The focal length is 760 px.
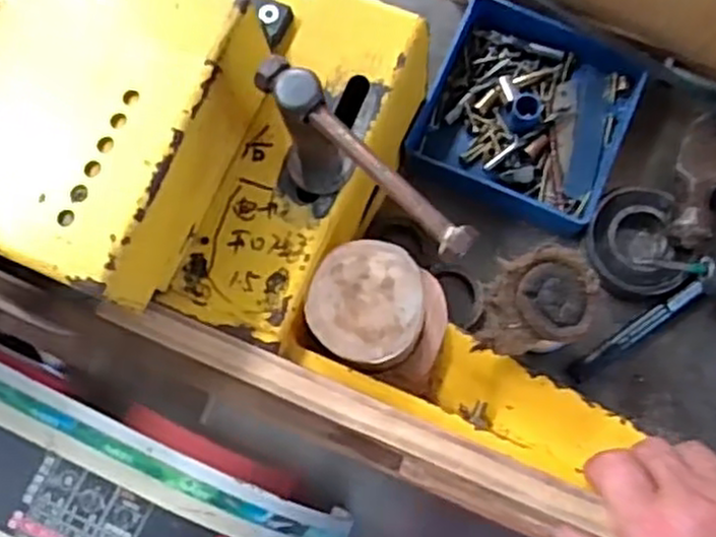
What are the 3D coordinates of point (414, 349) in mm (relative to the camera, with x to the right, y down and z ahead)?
(35, 49, 463)

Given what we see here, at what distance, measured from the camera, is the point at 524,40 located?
1.833 ft

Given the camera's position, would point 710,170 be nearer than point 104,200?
No

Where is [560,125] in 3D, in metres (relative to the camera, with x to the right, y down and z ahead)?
(0.152, -0.108, 0.560)

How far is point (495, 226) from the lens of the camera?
536 mm

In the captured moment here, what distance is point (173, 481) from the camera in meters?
0.371

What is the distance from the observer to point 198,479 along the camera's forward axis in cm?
37.3

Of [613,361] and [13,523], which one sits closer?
[13,523]

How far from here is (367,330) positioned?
398mm

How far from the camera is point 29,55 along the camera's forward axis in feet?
1.154

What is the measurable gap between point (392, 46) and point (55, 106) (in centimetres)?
18.2

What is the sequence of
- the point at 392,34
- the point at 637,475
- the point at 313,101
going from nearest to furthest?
the point at 313,101 < the point at 637,475 < the point at 392,34

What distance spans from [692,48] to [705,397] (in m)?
0.248

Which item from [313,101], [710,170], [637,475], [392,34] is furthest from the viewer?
[710,170]

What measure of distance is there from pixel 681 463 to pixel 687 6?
308 mm

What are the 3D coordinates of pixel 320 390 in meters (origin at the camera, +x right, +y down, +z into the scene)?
(-0.018, 0.061, 0.392)

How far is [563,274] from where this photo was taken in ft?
1.437

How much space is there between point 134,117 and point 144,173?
0.027m

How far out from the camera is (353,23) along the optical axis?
430 millimetres

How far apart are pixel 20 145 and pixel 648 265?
39.5 centimetres

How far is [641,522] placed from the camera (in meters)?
0.347

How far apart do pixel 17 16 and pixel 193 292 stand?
15.5 centimetres

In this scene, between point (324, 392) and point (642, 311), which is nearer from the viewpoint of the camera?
point (324, 392)
